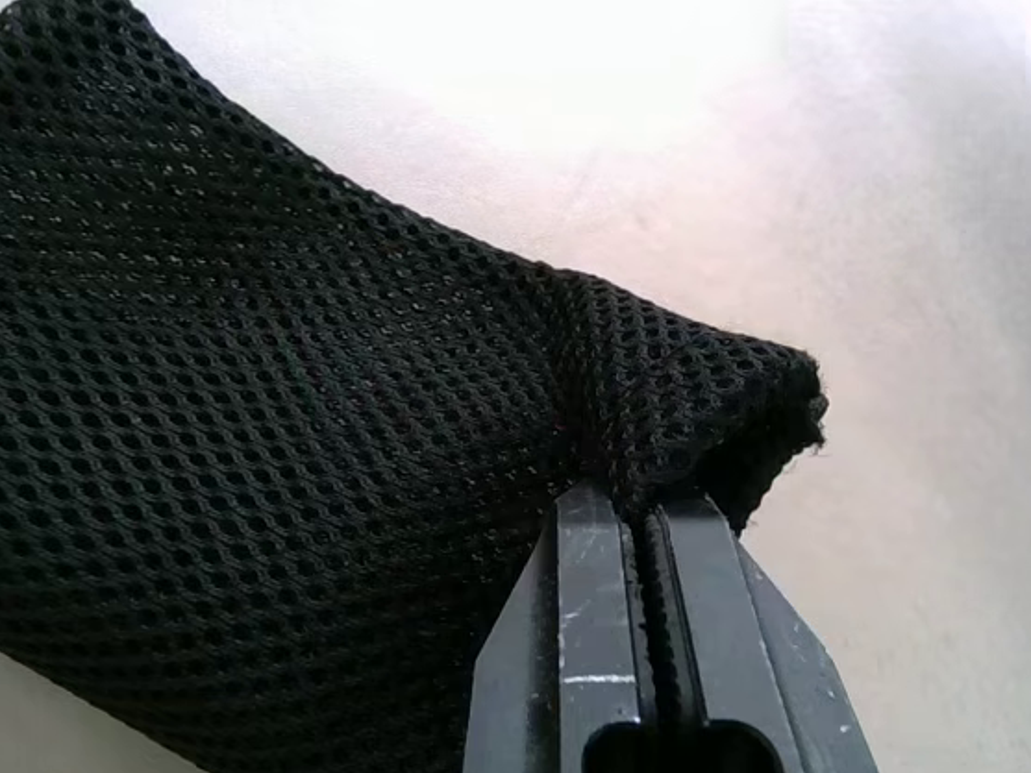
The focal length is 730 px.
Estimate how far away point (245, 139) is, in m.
0.11
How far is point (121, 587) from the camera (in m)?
0.08
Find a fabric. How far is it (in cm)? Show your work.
Location: (278, 420)
Endpoints: (138, 728), (408, 211)
Size in pixels = √((408 − 138)² + (728 − 211)²) = 583 px
Real size ≈ 8.1 cm
Distance from the camera = focal length × real size ÷ size in pixels = 730 × 8.1 ÷ 583 = 10.1 cm
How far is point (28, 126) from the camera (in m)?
0.10
